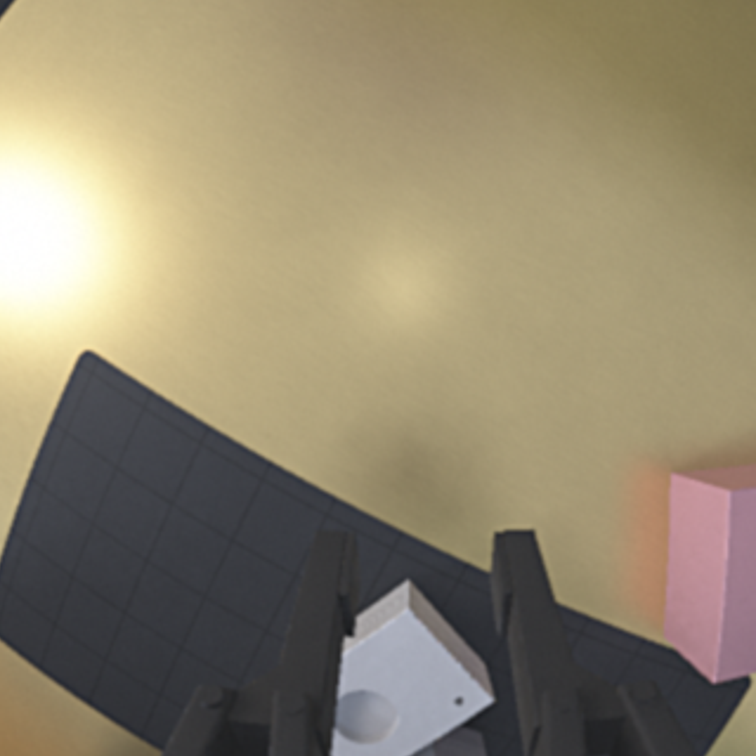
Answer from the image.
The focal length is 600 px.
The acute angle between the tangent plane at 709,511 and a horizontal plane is 90 deg.
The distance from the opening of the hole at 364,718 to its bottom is 0.4 in.
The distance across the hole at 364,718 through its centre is 1.3 in.
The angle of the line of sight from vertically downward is 3 deg.
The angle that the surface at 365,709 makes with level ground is 0 deg.
